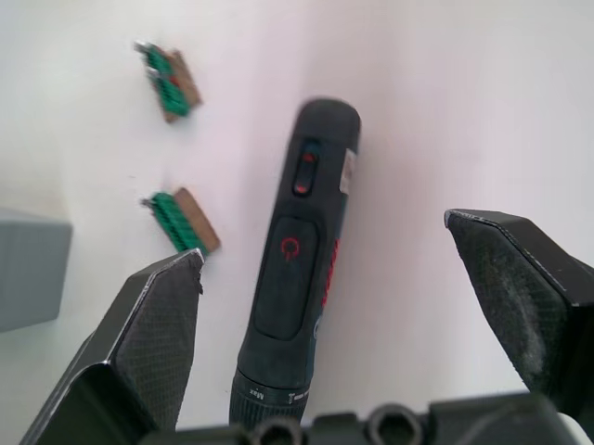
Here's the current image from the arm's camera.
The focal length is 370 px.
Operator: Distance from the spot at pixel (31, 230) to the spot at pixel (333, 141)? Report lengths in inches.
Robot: about 7.4 inches
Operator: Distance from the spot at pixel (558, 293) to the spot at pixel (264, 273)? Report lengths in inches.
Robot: about 4.7 inches
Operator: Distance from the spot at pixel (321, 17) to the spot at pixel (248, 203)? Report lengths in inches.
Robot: about 4.4 inches
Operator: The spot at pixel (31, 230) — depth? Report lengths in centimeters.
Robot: about 21.7 centimeters
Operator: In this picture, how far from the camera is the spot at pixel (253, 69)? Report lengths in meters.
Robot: about 0.211 meters
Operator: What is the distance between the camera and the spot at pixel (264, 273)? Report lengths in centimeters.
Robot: about 16.4 centimeters
